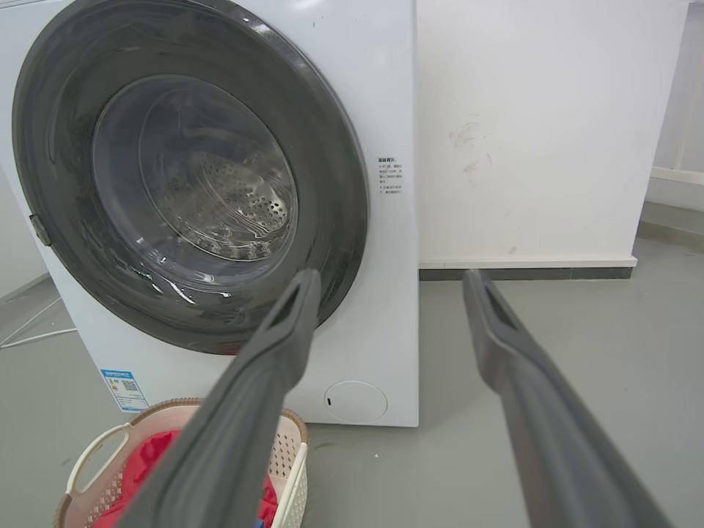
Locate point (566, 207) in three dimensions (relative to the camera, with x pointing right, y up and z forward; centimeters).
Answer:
(62.9, 16.6, 100.7)

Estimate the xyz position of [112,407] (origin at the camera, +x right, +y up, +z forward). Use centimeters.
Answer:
(-53.2, -31.9, 83.8)

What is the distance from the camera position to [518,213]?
41.02 inches

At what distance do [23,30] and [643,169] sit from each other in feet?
4.265

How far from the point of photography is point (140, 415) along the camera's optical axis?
1.971 ft

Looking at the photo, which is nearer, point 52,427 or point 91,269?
point 91,269

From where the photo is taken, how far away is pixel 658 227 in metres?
1.251

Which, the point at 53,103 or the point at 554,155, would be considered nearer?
the point at 53,103

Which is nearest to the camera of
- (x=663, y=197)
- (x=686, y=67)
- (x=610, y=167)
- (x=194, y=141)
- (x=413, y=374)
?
(x=194, y=141)

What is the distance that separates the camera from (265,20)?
403 millimetres

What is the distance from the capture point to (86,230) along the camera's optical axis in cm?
55.2

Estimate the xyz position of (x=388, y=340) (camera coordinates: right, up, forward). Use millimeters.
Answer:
(58, -123, 579)

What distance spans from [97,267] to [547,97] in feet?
3.430

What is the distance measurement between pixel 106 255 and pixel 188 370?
24.7 centimetres

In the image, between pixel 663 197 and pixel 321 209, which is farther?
pixel 663 197

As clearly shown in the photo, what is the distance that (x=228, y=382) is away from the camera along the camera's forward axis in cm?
7.5

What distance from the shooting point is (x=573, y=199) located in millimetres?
994

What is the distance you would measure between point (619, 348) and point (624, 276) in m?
0.374

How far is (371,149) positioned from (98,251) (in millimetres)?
434

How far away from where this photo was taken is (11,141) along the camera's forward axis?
52.6cm

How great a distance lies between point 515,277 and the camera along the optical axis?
1130 millimetres

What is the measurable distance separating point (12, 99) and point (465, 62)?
89.5 centimetres

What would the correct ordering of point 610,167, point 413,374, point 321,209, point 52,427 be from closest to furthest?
1. point 321,209
2. point 413,374
3. point 52,427
4. point 610,167
